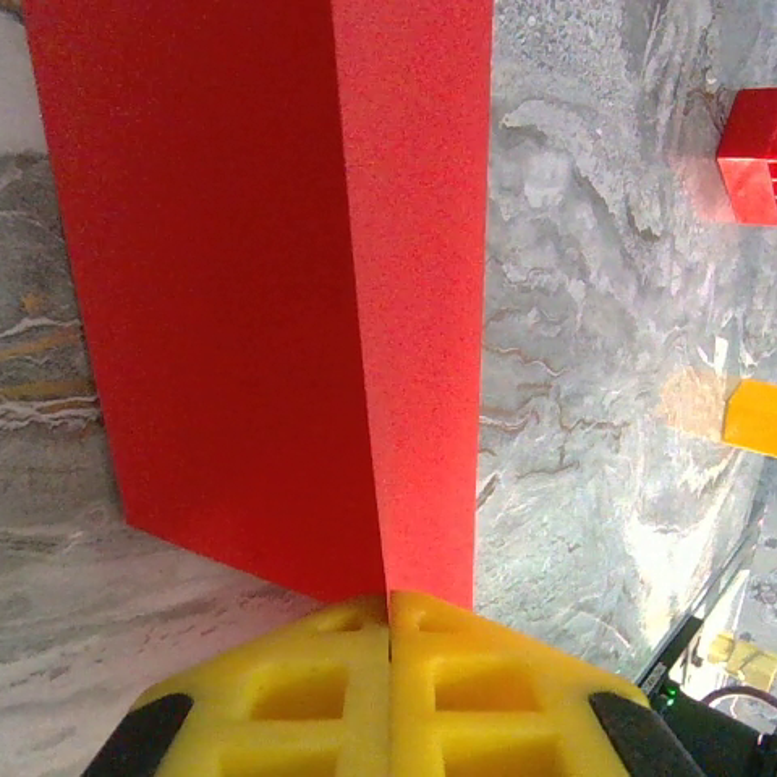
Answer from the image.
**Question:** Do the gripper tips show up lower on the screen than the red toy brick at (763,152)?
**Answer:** yes

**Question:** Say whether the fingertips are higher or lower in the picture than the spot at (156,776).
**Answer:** higher

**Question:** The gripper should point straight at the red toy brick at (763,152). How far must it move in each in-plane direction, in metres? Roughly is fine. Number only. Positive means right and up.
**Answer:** 0.15, 0.05

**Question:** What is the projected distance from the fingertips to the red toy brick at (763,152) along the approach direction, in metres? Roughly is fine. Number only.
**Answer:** 0.20

